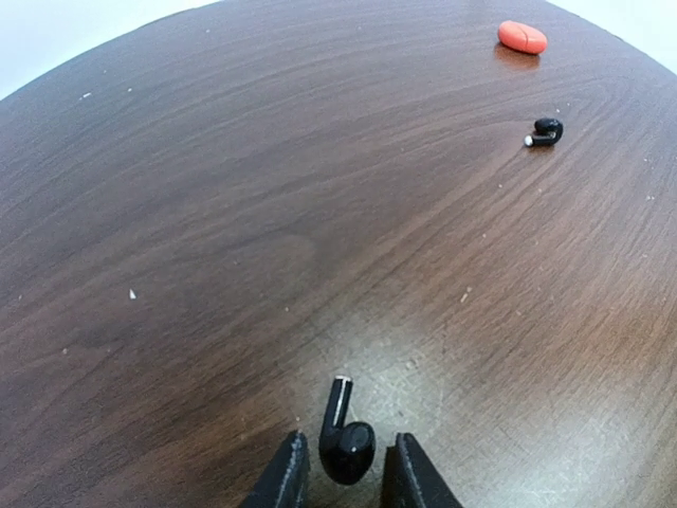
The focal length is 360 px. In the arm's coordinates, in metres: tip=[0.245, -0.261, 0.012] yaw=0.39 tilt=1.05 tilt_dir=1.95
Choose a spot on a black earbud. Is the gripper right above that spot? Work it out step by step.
Black earbud: at (346, 447)
Where the gripper would land: (351, 449)
Gap right in the image: about -0.001 m
Gap up in the image: about 0.000 m
Image right, in the arm's axes = (cos(yaw), sin(yaw)) = (cos(0.39), sin(0.39)) = (0.925, 0.380)
Image up, in the arm's axes = (-sin(yaw), cos(yaw)) = (-0.380, 0.925)
Move = gap right * image right + gap up * image up = -0.001 * (0.925, 0.380) + 0.000 * (-0.380, 0.925) = (-0.001, 0.000) m
Goal = tip + move = (0.245, -0.261) + (-0.001, 0.000) = (0.244, -0.261) m
Distance to move = sqrt((-0.001)^2 + 0.000^2) = 0.001 m
Lined up (within 0.02 m)? 0.001 < 0.02, so yes
